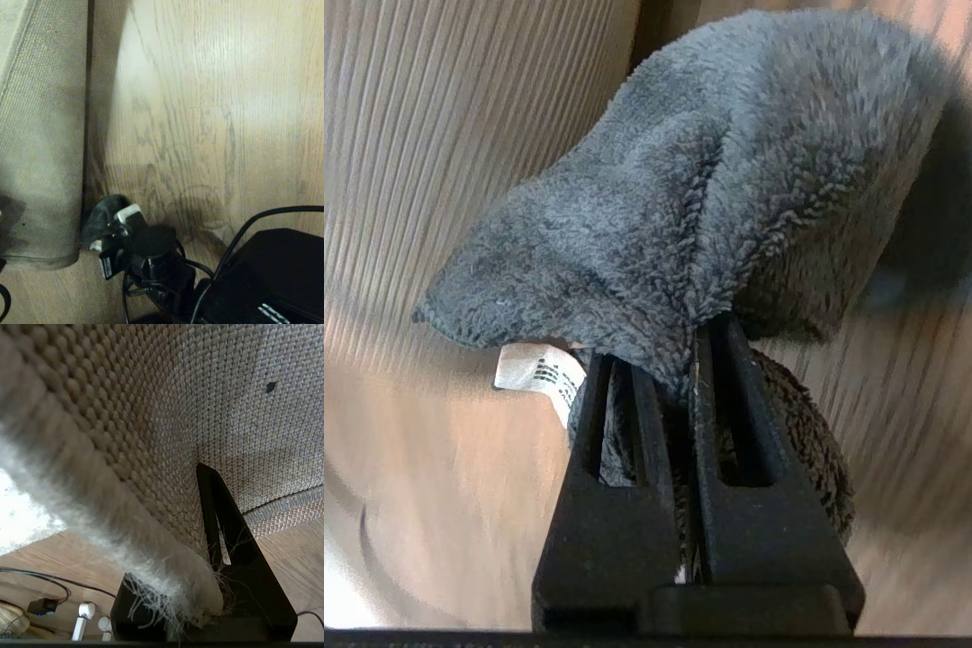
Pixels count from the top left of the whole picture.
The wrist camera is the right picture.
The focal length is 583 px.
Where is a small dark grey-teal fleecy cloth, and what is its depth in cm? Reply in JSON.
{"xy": [705, 190], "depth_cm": 11.2}
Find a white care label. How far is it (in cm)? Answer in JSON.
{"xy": [534, 374], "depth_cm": 13.3}
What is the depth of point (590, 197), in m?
0.115
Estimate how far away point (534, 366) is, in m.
0.131
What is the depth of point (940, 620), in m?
0.197
